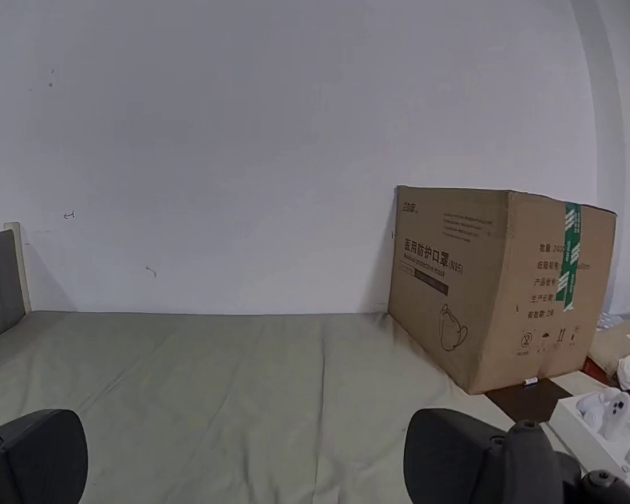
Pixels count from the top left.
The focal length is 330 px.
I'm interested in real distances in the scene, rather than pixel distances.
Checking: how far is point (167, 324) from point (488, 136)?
146.3 centimetres.
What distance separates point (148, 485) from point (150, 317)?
77.2 centimetres.
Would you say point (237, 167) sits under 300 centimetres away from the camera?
Yes.
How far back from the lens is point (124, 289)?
107.8 centimetres.
